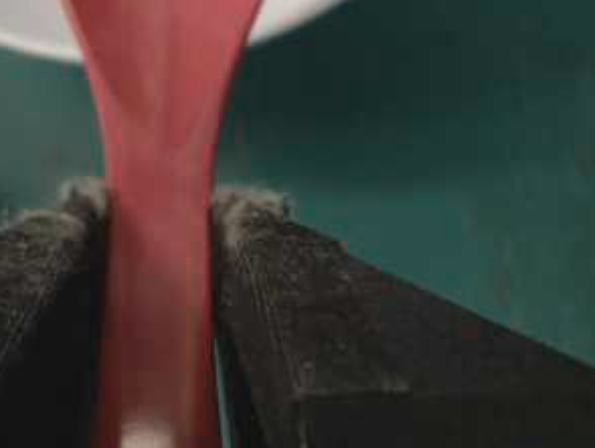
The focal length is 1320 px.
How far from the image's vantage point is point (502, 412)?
8.9 cm

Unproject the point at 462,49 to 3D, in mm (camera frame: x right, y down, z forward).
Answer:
(40, -43, 327)

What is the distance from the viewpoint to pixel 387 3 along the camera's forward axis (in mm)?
329

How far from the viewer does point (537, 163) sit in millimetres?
321

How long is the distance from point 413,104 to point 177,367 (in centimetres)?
18.0

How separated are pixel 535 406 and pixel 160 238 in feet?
0.260

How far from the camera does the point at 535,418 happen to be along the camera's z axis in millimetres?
88

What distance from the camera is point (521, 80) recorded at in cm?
32.5

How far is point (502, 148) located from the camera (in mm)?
322

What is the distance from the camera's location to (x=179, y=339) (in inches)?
6.18

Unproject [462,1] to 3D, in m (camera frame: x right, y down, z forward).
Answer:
(0.041, -0.055, 0.329)

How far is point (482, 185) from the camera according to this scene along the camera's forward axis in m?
0.320

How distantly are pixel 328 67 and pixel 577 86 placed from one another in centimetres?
6.0

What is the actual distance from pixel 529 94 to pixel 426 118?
1.01 inches

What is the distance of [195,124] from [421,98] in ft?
0.535

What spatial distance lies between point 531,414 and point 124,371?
76 millimetres

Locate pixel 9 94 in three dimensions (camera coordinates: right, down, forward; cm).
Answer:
(-7.2, -3.2, 32.3)

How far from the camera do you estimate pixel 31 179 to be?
320 millimetres
